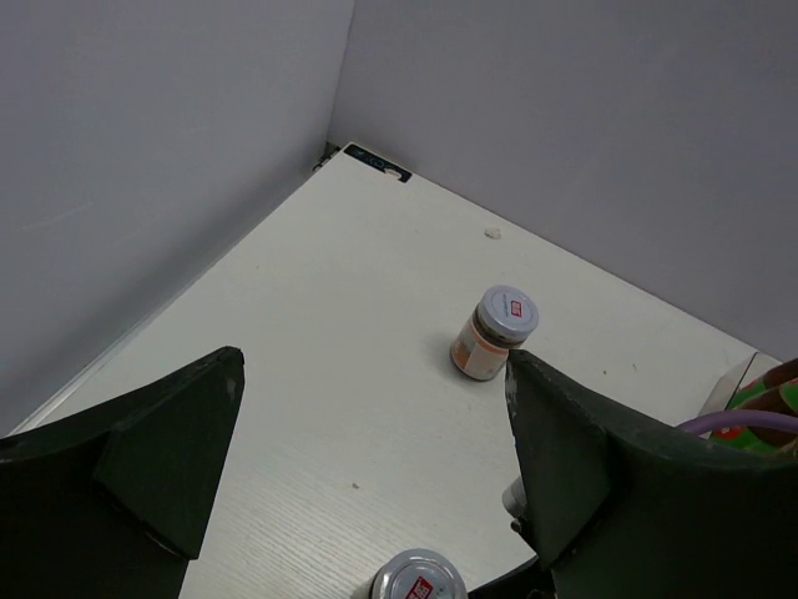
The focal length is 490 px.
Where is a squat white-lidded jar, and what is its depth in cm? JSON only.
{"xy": [503, 321], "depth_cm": 48.0}
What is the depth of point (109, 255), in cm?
43.5
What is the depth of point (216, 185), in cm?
54.7
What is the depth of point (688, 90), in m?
0.56
